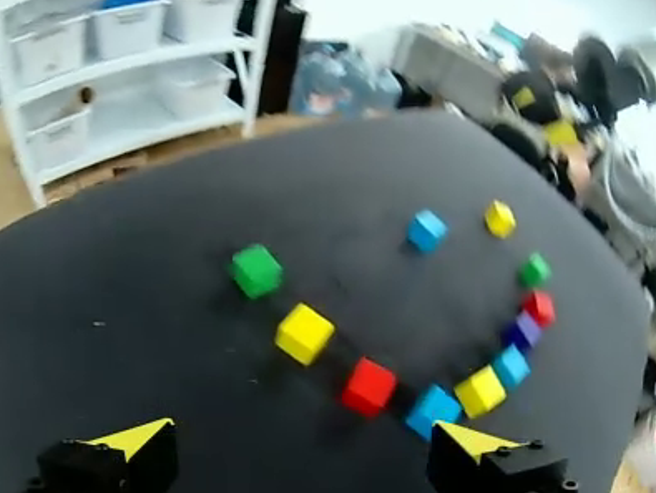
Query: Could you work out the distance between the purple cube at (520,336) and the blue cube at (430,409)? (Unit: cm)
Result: 15.4
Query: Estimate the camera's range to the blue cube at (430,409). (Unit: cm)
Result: 24.0
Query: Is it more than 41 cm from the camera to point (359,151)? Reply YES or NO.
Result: YES
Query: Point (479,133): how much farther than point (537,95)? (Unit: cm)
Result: 35.9
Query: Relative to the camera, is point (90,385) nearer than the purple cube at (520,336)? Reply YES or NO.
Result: YES
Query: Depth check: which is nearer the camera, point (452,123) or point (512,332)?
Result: point (512,332)
